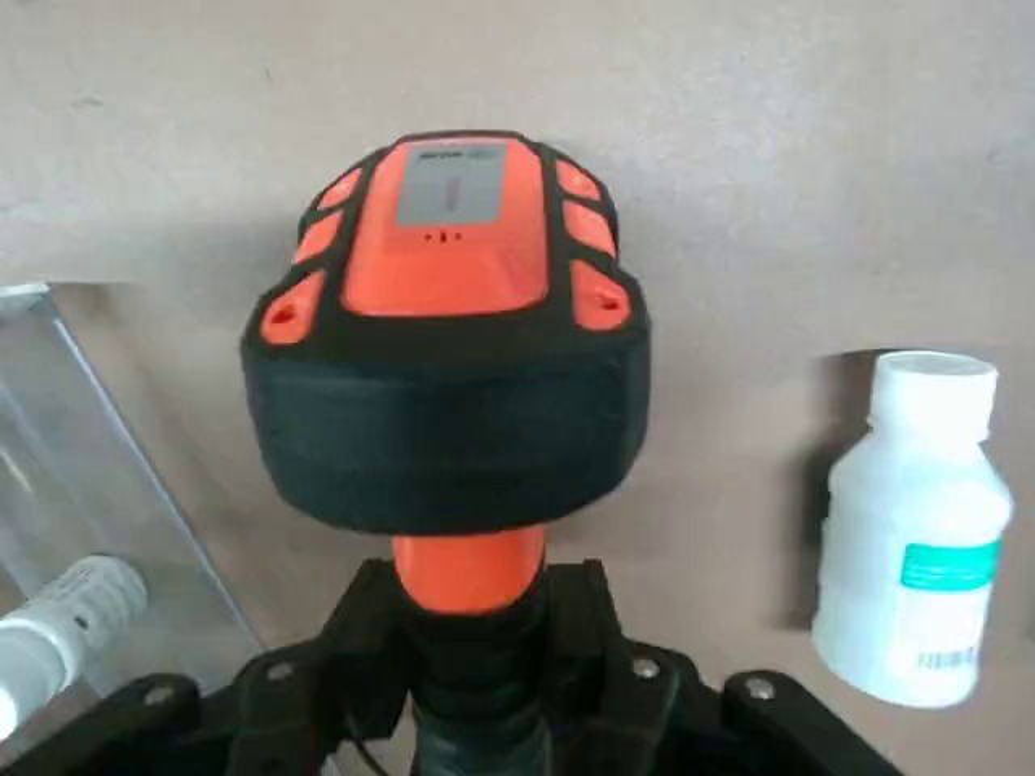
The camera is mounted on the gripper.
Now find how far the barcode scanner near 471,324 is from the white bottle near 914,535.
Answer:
6.0 in
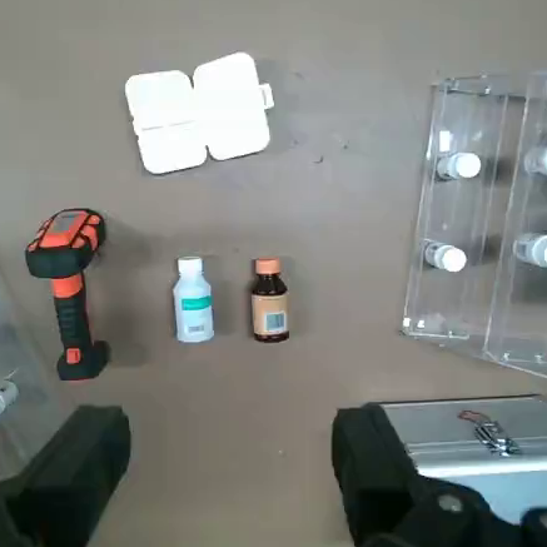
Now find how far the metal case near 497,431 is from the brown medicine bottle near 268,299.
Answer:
11.9 in
